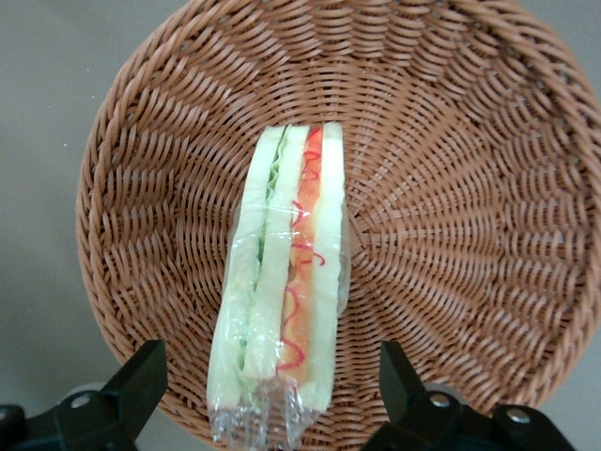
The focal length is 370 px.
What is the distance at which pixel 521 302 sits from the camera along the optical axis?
0.723 ft

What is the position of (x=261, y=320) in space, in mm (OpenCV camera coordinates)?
(-16, 36, 144)

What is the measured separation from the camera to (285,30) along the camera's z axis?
0.199 metres

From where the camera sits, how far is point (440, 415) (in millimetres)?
97

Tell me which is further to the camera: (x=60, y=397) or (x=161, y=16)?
(x=60, y=397)

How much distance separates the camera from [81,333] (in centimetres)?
27.4

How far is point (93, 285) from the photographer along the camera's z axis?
0.688ft

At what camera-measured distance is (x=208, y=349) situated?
250mm

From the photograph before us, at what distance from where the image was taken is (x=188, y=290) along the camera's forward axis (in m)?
0.252

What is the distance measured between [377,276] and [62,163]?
0.229 m

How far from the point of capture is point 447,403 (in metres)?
0.101

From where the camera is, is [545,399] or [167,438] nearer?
[545,399]

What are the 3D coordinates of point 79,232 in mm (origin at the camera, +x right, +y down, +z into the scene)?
(-126, 1, 204)

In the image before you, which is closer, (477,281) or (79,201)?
(79,201)

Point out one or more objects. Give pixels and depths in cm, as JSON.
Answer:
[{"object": "sandwich", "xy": [282, 290], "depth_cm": 15.2}, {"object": "basket", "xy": [469, 188], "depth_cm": 22.5}]

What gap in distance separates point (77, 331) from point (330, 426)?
7.85 inches

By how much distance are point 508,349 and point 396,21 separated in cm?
20.0

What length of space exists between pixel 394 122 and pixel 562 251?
0.120 m
